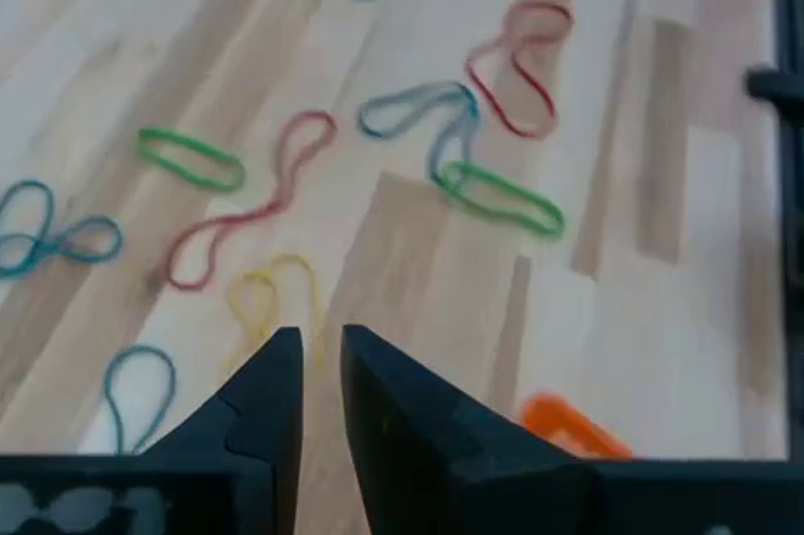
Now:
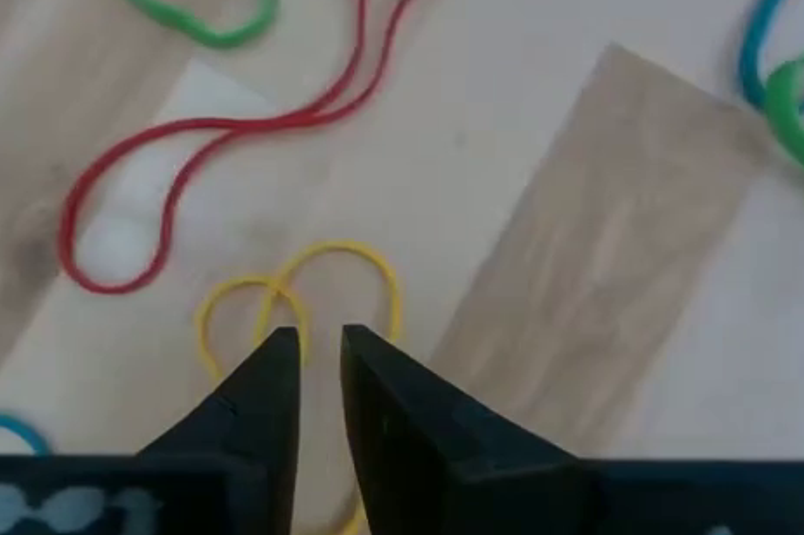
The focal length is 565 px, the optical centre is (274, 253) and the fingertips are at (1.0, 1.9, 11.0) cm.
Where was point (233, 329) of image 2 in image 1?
[245, 299]
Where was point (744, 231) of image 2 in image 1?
[449, 232]
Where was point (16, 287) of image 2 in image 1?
[145, 292]
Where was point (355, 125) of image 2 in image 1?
[284, 214]
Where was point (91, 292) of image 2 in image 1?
[180, 291]
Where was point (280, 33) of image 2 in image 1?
[248, 184]
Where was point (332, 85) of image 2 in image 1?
[273, 198]
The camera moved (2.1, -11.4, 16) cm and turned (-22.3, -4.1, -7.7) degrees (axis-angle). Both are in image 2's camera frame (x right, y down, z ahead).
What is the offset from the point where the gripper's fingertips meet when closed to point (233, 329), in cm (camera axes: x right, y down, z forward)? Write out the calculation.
In image 1: (245, 299)
Lens distortion: small
Without the rotation = (245, 299) rotated by (22.3, 4.1, 7.7) degrees = (295, 72)
Shift in y = 72 - 329 = -257 px
Pixels from centre = 72 - 253 = -181 px
Depth = (focal length × move down - pixels from centre × move ahead) / shift = (565 × (-11.4) - (-181) × 16) / (-257) = (-6441 - (-2896)) / (-257) = -3545 / (-257) = 13.8 cm
Right of the camera = (x - centre x) × depth / focal length = (233 - 274) × 13.8 / 565 = -1.0 cm
Down from the camera = (y - centre y) × depth / focal length = (329 - 253) × 13.8 / 565 = 1.9 cm
Offset = (right, down, depth) - fingertips = (-1.0, 1.9, 13.8) - (1.0, 1.9, 11.0) = (-2.0, 0.0, 2.8) cm
Between the fingers? no
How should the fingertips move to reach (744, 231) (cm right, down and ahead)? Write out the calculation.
In image 1: (449, 232)
Lens distortion: small
Without the rotation = (449, 232) rotated by (22.3, 4.1, 7.7) degrees = (530, 24)
Shift in x = 530 - 744 = -214 px
Pixels from centre = 530 - 274 = 256 px
Depth = (focal length × move right - pixels from centre × move ahead) / shift = (565 × 2.1 - 256 × 16) / (-214) = (1186.5 - 4096) / (-214) = -2909.5 / (-214) = 13.6 cm
Right of the camera ≈ 11.5 cm
Down from the camera ≈ -0.5 cm
Offset = (right, down, depth) - fingertips = (11.5, -0.5, 13.6) - (1.0, 1.9, 11.0) = (10.5, -2.4, 2.6) cm
Between the fingers? no
